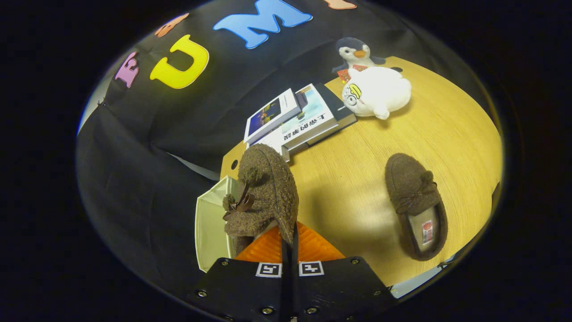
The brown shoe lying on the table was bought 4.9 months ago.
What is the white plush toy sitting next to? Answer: The white plush toy is next to a penguin plush toy.
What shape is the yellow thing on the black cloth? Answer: It is shaped like the letter U.
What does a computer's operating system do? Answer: It manages the computer's hardware and lets other programs run on it.
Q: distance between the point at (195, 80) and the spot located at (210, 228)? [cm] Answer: Measured point to point, the point at (195, 80) and the spot located at (210, 228) are 71.8 centimeters apart.
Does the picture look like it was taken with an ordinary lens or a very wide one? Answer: A very wide, fisheye-like lens
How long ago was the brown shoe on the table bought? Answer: 4.9 months ago
